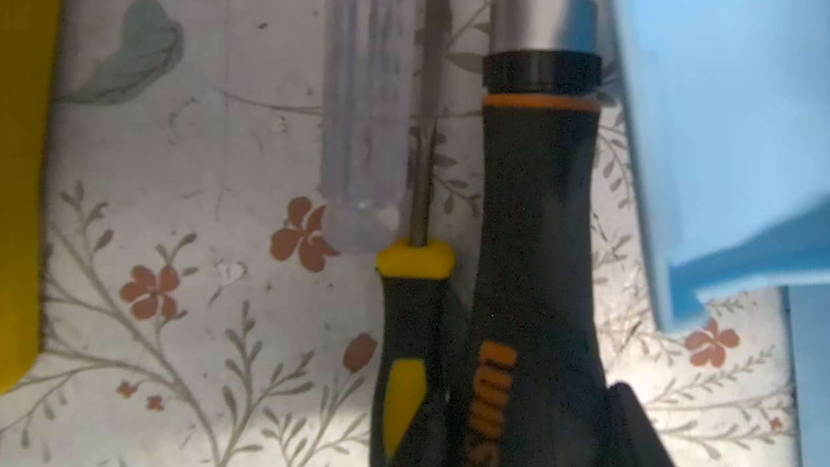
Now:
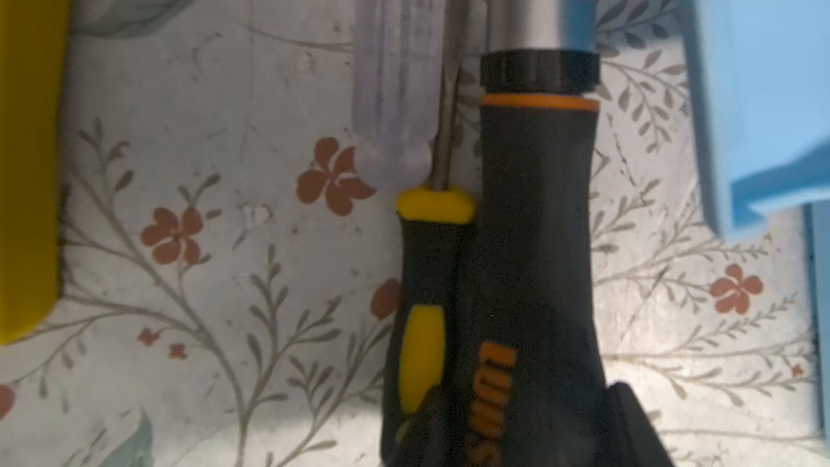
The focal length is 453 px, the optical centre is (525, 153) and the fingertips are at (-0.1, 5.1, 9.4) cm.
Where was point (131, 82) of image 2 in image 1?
[110, 146]
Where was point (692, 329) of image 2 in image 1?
[666, 382]
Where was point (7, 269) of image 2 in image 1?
out of view
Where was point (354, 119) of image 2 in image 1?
[323, 181]
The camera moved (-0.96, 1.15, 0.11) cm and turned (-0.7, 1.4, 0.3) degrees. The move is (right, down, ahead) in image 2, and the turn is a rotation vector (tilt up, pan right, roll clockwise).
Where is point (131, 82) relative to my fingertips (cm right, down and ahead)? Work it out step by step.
In image 1: (110, 146)
Lens distortion: small
Corrected for the turn = (110, 146) rotated by (0.7, -1.4, -0.3) degrees = (89, 142)
Shift in y = 142 - 82 = 60 px
Pixels from centre = 142 - 153 = -11 px
Depth = (focal length * move down - pixels from centre * move ahead) / shift = (453 * 1.15 - (-11) * 0.11) / 60 = (520.95 - (-1.21)) / 60 = 522.16 / 60 = 8.7 cm
Right of the camera = (x - centre x) * depth / focal length = (131 - 525) * 8.7 / 453 = -7.6 cm
Down from the camera = (y - centre y) * depth / focal length = (82 - 153) * 8.7 / 453 = -1.4 cm
Offset = (right, down, depth) - fingertips = (-7.6, -1.4, 8.7) - (-0.1, 5.1, 9.4) = (-7.5, -6.5, -0.7) cm
If I closed now, would that point be between the fingertips? no
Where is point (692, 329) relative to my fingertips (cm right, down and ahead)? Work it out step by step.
In image 1: (666, 382)
Lens distortion: small
Corrected for the turn = (666, 382) rotated by (0.7, -1.4, -0.3) degrees = (654, 373)
Shift in y = 373 - 329 = 44 px
Pixels from centre = 373 - 153 = 220 px
Depth = (focal length * move down - pixels from centre * move ahead) / shift = (453 * 1.15 - 220 * 0.11) / 44 = (520.95 - 24.2) / 44 = 496.75 / 44 = 11.3 cm
Right of the camera ≈ 4.2 cm
Down from the camera ≈ 4.1 cm
Offset = (right, down, depth) - fingertips = (4.2, 4.1, 11.3) - (-0.1, 5.1, 9.4) = (4.3, -1.0, 1.9) cm
If I closed now, would that point be between the fingertips? no
